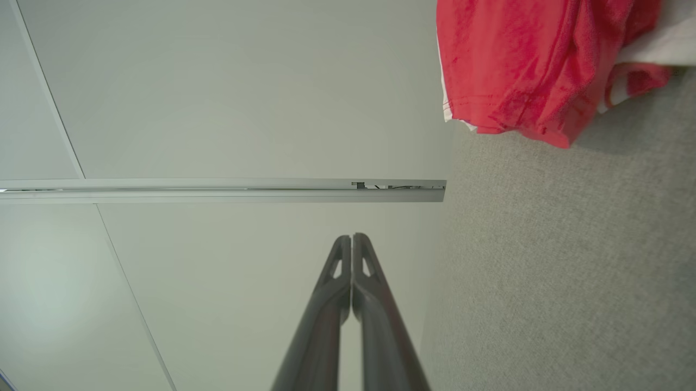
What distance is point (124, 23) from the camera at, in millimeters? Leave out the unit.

590

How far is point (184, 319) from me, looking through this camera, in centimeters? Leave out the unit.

94

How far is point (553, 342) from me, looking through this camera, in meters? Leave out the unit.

0.17

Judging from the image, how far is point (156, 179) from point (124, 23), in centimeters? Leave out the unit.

38

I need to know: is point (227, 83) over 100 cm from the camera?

No

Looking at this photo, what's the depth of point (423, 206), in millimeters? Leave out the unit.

764

